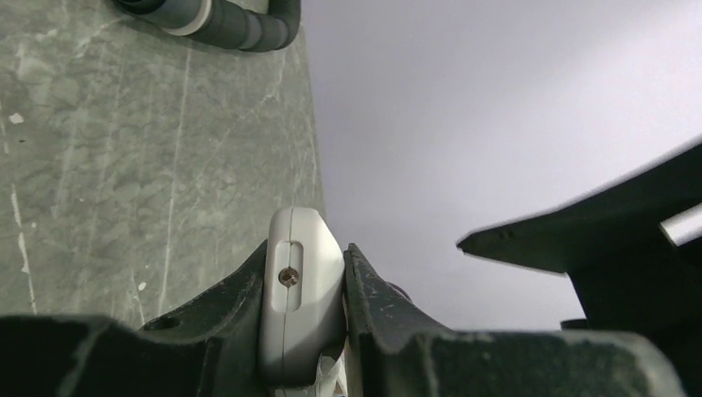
Along the camera's depth axis, how much farther is the spot at pixel <329, 175> than the spot at pixel <105, 263> in millimeters? Leave out the unit.
554
Compute the depth of the spot at pixel <302, 226> in camera coordinates. (in millimeters) Leave out the unit.
112
So how far away from us is the spot at pixel <532, 100> in this picture in millimeters? Leave out the unit.
741
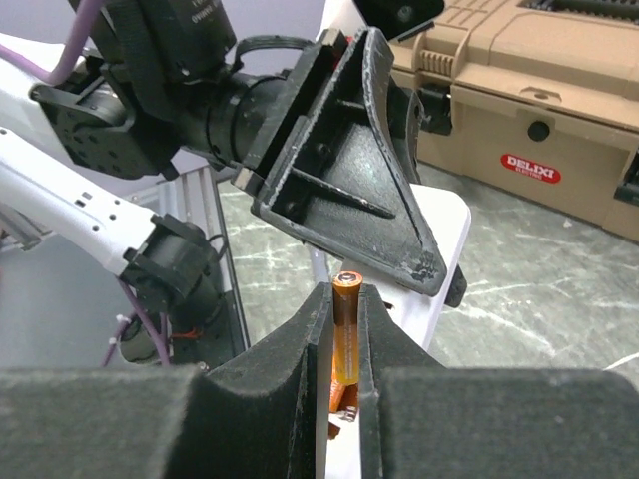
Compute the depth of the spot at pixel <204, 103> in camera coordinates. (in millimeters) Leave out the unit.
246
So how far away from us is the spot at pixel <197, 130> in this picture in millimeters? Leave out the unit.
255
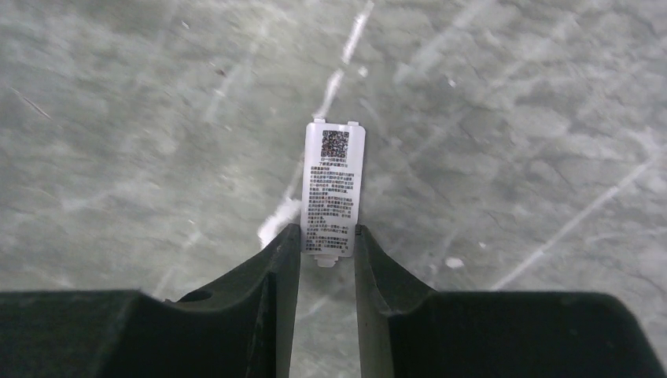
Compute the depth of the spot at pixel <245, 83> in camera coordinates. (in millimeters) Leave out the unit.
135
So how far away from us is the spot at pixel <30, 206> in this picture in millimeters? Leave out the unit.
146
